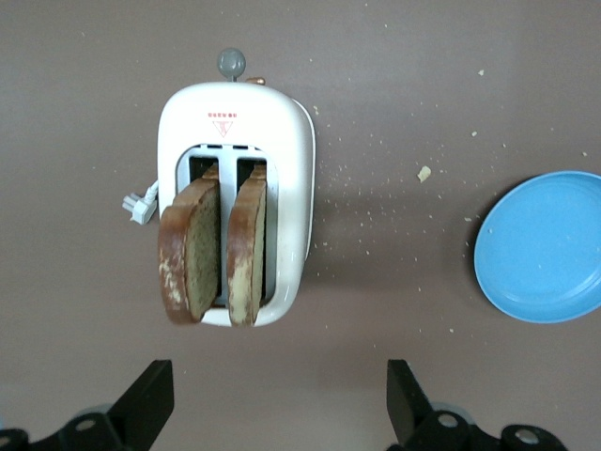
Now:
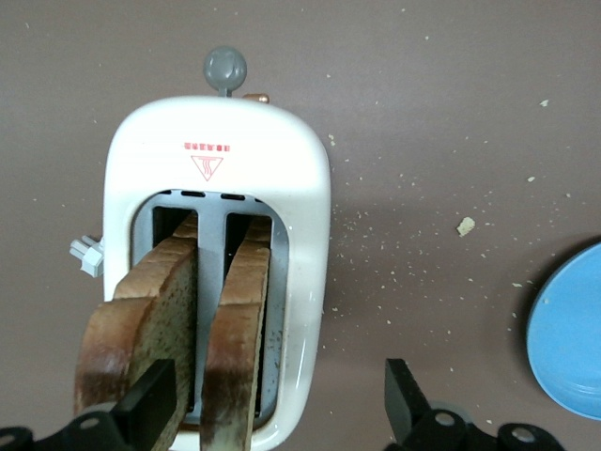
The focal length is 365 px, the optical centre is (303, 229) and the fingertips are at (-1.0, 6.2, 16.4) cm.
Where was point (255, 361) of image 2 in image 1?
[255, 234]
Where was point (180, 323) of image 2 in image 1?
[211, 231]
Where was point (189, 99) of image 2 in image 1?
[207, 84]
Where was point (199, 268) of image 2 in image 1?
[221, 196]
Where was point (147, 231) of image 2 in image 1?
[186, 173]
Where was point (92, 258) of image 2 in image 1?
[140, 209]
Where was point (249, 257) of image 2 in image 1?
[252, 184]
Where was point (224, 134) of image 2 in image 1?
[233, 106]
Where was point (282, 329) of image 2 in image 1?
[276, 235]
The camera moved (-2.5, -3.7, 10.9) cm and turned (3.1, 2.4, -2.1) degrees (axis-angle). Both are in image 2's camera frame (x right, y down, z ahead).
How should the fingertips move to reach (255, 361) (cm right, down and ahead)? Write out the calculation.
In image 1: (255, 234)
Lens distortion: small
Without the rotation = (255, 234) rotated by (-3.1, -2.4, 2.1) degrees = (239, 252)
Shift in y = 252 - 361 = -109 px
Pixels from centre = 252 - 229 = 23 px
Depth = (focal length × move down - pixels from centre × move ahead) / shift = (365 × (-3.7) - 23 × 10.9) / (-109) = (-1350.5 - 250.7) / (-109) = -1601.2 / (-109) = 14.7 cm
Right of the camera = (x - centre x) × depth / focal length = (255 - 303) × 14.7 / 365 = -1.9 cm
Down from the camera = (y - centre y) × depth / focal length = (361 - 229) × 14.7 / 365 = 5.3 cm
From the fingertips = (right, down, depth) - fingertips = (-1.9, 5.3, 14.7) - (-1.0, 6.2, 16.4) = (-0.9, -0.9, -1.7) cm
Between the fingers? maybe
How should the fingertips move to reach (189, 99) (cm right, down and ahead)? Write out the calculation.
In image 1: (207, 84)
Lens distortion: small
Without the rotation = (207, 84) rotated by (-3.1, -2.4, 2.1) degrees = (198, 101)
Shift in x = 198 - 189 = 9 px, too small to triangulate
Depth ≈ 19.3 cm
Right of the camera = (x - centre x) × depth / focal length = (189 - 303) × 19.3 / 365 = -6.0 cm
Down from the camera = (y - centre y) × depth / focal length = (99 - 229) × 19.3 / 365 = -6.9 cm
From the fingertips = (right, down, depth) - fingertips = (-6.0, -6.9, 19.3) - (-1.0, 6.2, 16.4) = (-5.0, -13.1, 2.9) cm
Between the fingers? no
